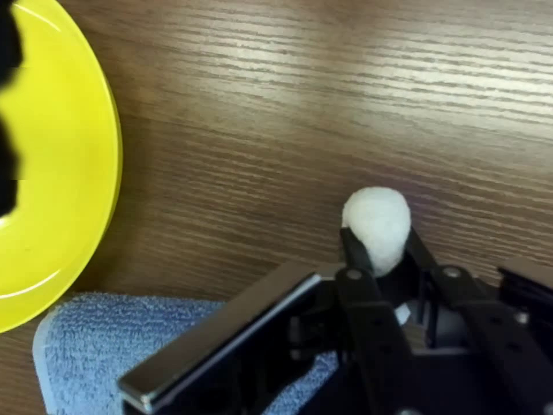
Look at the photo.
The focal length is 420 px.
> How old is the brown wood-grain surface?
Can't tell from the photo.
> What's the distance from my viewpoint to pixel <440, 72>? I need it in m. Answer in a sentence.
I'd say 0.190 m.
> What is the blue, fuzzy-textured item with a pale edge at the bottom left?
It looks like a blue towel or cloth.
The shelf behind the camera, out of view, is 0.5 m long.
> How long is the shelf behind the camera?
0.5 m
> How much distance lies between pixel <84, 210> and the small white ball located at <378, 212>, point to point? I need it in m. Tell me briefly.
Around 0.154 m, point to point.
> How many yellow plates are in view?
There is one yellow plate.
> quick q: the small white ball located at <378, 212> under 0.4 m from the cam? Reply YES or NO.
YES
